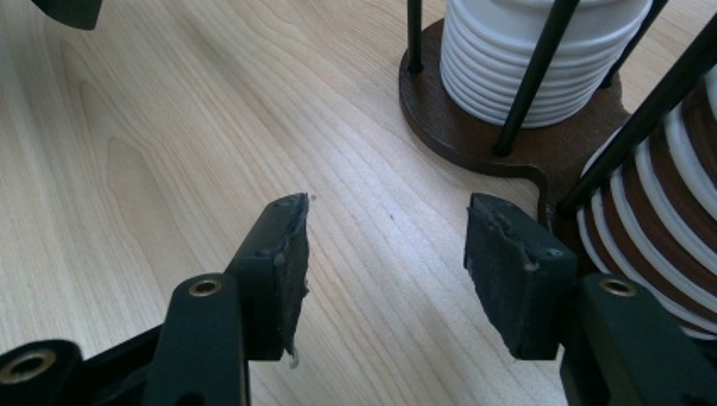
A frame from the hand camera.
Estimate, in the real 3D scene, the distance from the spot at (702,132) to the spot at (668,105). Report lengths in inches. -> 0.4in
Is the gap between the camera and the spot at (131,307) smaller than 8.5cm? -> no
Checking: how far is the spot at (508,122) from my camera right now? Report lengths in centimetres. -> 15.1cm
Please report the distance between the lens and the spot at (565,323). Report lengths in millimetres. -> 70mm
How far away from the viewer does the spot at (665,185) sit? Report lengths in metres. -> 0.098m
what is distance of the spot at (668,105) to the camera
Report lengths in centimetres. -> 9.2cm
